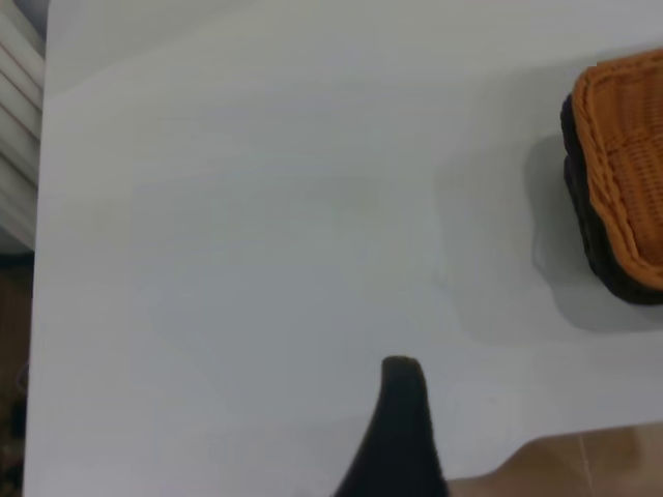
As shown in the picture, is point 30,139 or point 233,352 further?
point 30,139

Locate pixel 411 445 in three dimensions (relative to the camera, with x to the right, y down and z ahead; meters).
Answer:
(0.011, 0.028, 0.094)

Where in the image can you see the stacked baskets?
[622,176]

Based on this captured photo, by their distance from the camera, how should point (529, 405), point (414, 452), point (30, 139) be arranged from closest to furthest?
point (414, 452), point (529, 405), point (30, 139)

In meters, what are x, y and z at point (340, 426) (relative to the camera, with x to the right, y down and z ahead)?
(0.002, 0.152, 0.569)

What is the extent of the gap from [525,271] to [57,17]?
1.955 ft

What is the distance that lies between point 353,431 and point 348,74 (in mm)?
376

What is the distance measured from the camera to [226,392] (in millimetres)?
584

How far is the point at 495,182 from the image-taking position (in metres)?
0.639

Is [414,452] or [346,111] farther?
[346,111]

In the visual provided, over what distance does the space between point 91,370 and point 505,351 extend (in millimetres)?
384

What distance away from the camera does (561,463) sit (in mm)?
548

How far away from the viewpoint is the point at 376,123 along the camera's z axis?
669 millimetres

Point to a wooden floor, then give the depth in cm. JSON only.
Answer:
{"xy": [591, 460], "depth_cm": 54.8}

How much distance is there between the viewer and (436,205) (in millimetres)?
634

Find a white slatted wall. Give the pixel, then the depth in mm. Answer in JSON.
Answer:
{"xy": [17, 114], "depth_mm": 721}

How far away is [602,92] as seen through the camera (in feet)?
1.746

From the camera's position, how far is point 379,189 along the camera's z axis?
0.644 m

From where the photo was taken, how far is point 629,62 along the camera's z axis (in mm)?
529

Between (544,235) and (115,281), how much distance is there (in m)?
0.421
